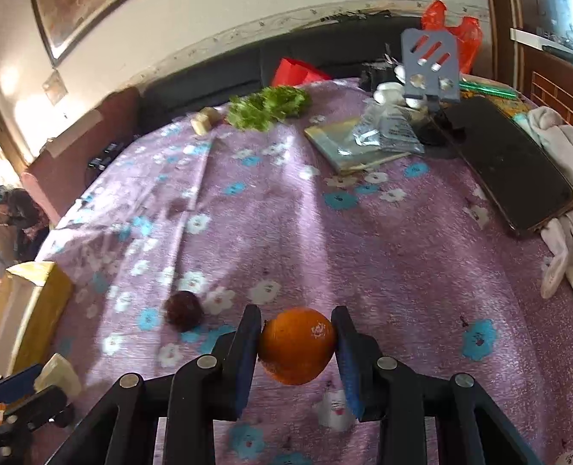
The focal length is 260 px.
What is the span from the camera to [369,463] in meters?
0.080

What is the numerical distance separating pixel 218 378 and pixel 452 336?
4.63 inches

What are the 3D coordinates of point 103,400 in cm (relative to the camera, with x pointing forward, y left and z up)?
(4.9, 5.2, -4.6)

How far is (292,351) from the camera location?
0.091m

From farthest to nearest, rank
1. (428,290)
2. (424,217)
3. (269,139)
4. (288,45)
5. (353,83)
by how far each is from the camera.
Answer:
(288,45), (353,83), (269,139), (424,217), (428,290)

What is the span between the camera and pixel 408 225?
168mm

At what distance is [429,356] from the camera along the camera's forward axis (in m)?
0.107

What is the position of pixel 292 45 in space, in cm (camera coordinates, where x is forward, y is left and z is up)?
(103.2, -2.2, 90.4)

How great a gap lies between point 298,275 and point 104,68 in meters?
2.151

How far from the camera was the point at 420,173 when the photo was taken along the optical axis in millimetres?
197

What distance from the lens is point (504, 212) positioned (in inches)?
5.56

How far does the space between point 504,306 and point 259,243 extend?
17.1 cm

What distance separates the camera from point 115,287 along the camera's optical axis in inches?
8.34

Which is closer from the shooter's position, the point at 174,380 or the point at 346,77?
the point at 174,380

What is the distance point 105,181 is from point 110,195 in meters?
0.095

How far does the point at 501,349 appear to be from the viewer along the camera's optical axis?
0.091 meters

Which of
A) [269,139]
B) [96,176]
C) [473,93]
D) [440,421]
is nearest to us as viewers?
[440,421]

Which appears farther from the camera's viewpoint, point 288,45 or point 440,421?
point 288,45

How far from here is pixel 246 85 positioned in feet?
3.847

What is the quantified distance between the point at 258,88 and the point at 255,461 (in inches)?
53.91

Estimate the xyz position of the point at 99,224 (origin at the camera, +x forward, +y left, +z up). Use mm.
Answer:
(317, 276, 15)

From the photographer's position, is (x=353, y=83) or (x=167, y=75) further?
(x=167, y=75)

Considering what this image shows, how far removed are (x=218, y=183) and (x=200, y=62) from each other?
1.357m
